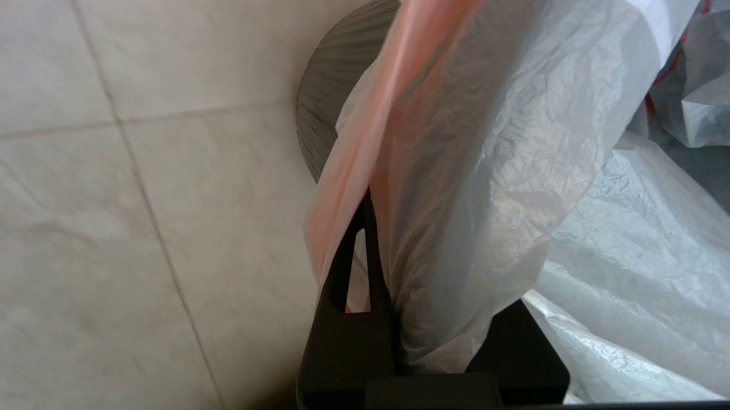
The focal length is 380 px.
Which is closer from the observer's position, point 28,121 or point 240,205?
point 28,121

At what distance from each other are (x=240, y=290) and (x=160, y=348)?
111 millimetres

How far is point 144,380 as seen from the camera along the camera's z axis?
0.456 meters

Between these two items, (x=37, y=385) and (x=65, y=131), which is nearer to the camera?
(x=65, y=131)

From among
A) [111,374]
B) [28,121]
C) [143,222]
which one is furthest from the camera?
[111,374]

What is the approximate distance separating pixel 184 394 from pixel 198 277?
190mm

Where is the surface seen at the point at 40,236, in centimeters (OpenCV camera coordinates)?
(-28.5, 2.8, 33.8)

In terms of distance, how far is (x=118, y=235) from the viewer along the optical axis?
0.360m

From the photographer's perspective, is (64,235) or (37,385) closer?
(64,235)

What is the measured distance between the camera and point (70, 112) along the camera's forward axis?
0.997 feet

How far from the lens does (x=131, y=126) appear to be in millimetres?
322

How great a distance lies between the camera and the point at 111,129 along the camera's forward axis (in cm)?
31.9

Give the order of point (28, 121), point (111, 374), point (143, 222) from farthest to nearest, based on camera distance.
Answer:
point (111, 374) > point (143, 222) > point (28, 121)

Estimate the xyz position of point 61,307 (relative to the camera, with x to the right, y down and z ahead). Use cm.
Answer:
(-29.6, 10.0, 37.4)

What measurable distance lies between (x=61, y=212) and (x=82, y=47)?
143mm

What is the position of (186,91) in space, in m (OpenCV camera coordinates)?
(-0.150, -0.095, 0.325)

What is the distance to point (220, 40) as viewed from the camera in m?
0.317

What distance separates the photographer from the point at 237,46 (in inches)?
12.78

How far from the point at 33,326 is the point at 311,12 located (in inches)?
15.69

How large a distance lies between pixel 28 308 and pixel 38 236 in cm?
8.3

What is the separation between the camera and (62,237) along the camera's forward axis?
1.129 feet

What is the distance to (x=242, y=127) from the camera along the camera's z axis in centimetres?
35.9

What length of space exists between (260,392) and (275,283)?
17.8cm
